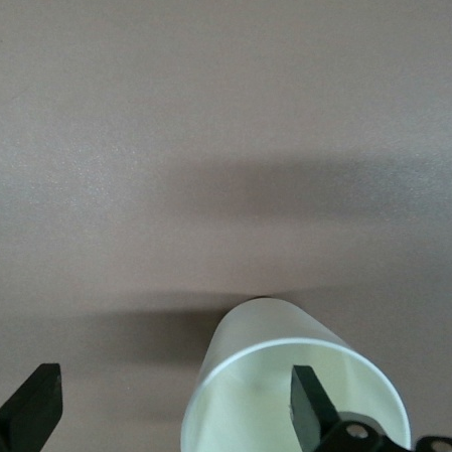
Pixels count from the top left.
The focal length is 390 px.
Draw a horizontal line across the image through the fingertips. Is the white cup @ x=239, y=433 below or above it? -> Below
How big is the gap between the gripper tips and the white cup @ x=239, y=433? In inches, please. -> About 1.6 inches
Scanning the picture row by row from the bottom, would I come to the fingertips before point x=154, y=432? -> No
